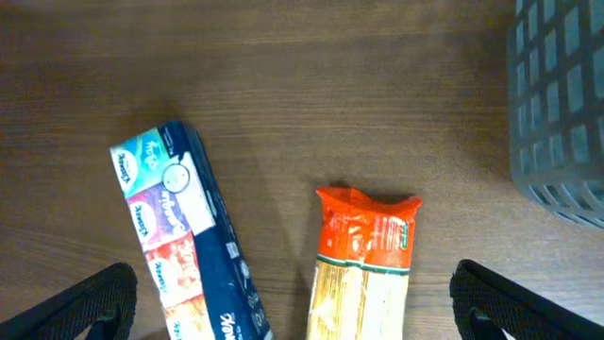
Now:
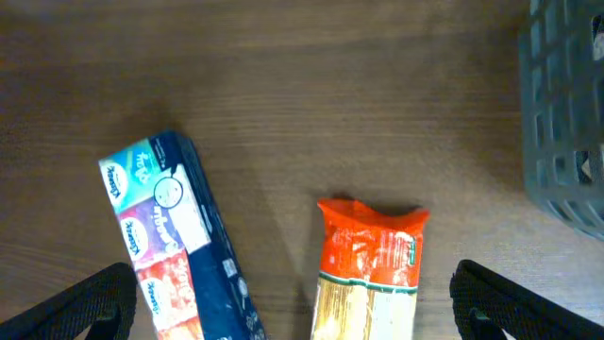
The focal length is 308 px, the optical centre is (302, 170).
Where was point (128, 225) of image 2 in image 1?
[138, 208]
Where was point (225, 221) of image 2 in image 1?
[227, 208]
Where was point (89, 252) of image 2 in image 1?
[97, 237]
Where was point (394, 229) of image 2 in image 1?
[387, 214]
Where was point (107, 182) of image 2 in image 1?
[117, 168]
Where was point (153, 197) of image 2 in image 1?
[161, 183]
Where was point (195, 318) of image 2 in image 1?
[200, 296]
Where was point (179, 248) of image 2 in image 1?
[186, 230]
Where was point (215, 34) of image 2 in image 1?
[220, 31]
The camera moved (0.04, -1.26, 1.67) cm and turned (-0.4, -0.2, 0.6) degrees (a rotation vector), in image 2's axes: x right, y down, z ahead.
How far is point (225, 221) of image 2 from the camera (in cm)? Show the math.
Match in image 1: (227, 208)
Lens distortion: small
Corrected for the turn = (227, 208) rotated by (0.4, 0.2, -0.6) degrees = (229, 207)
Shift in y = 207 − 221 = -14 px
Pixels from centre = 207 − 170 = 37 px
Depth = (focal length × move down − pixels from centre × move ahead) / shift = (308 × (-1.26) − 37 × 1.67) / (-14) = (-388.08 − 61.79) / (-14) = -449.87 / (-14) = 32.1 cm
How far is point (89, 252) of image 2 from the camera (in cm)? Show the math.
Match in image 1: (97, 237)
Lens distortion: small
Corrected for the turn = (97, 237) rotated by (0.4, 0.2, -0.6) degrees = (100, 237)
Shift in y = 237 − 252 = -15 px
Pixels from centre = 237 − 170 = 67 px
Depth = (focal length × move down − pixels from centre × move ahead) / shift = (308 × (-1.26) − 67 × 1.67) / (-15) = (-388.08 − 111.89) / (-15) = -499.97 / (-15) = 33.3 cm
